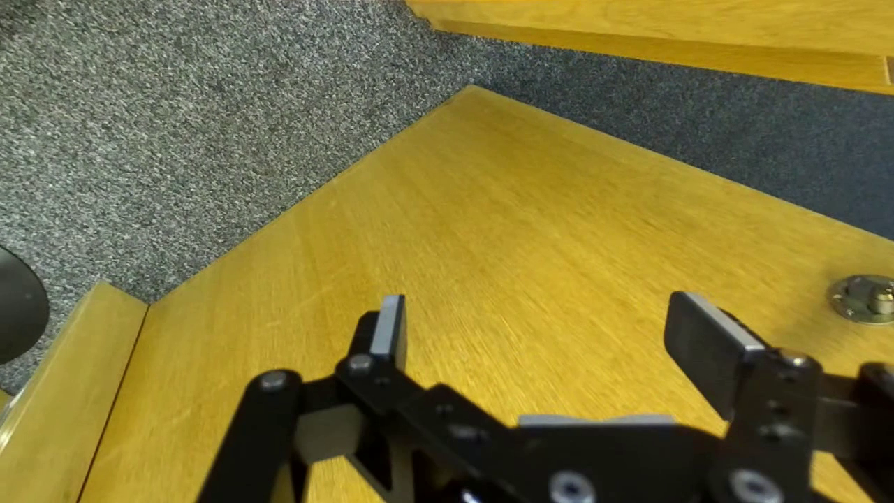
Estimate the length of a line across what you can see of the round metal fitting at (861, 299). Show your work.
Physical size ≈ 3.6 cm
Edge pixels: (861, 274), (861, 323)
Apparent size = 323 - 274 = 49 px
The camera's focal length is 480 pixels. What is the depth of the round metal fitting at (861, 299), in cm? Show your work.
Distance = focal length * physical size / apparent size = 480 * 3.6 / 49 = 35.3 cm
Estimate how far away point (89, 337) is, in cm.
91.8
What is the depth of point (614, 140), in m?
0.674
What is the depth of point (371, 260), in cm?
76.1
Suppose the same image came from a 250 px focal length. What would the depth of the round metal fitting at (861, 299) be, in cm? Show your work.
Distance = focal length * physical size / apparent size = 250 * 3.6 / 49 = 18.4 cm
